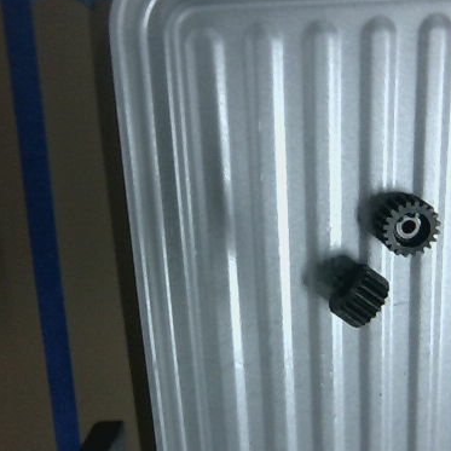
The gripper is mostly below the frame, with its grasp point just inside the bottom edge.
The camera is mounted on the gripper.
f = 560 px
left/right + up/down from the gripper's centerline to the ribbed metal tray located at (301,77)
No need to be exact. Write numbers in words. right: zero inches, up: four inches
Tell me how to nudge the arm so it's aiming right at the small black gear located at (403,221). No need to be exact. Write numbers in words. right: two inches, up: two inches
How far back from the lens is the ribbed metal tray? No need to be exact. Write numbers in words. eight inches
Does the TCP fall short of the small black gear located at (403,221) after 0.9 inches along its heading? yes
